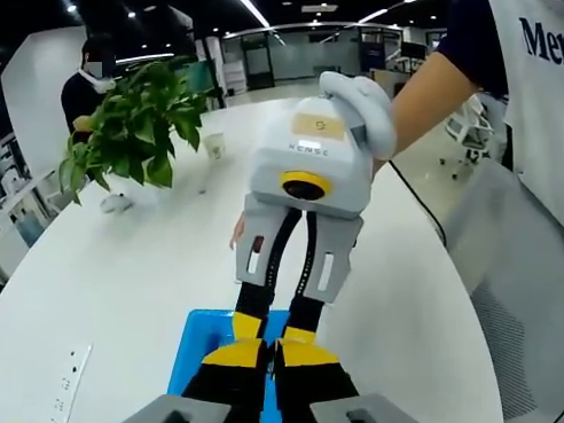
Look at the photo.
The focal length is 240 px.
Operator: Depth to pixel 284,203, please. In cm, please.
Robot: 16.4 centimeters.
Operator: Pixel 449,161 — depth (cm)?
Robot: 215.0 centimeters, roughly.
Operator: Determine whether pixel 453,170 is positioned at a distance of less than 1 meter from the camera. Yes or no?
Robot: no
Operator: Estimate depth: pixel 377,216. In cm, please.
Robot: 42.5 centimeters or so.
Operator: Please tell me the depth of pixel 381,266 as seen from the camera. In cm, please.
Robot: Maybe 33.1 centimeters.
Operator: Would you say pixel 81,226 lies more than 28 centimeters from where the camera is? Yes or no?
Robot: yes
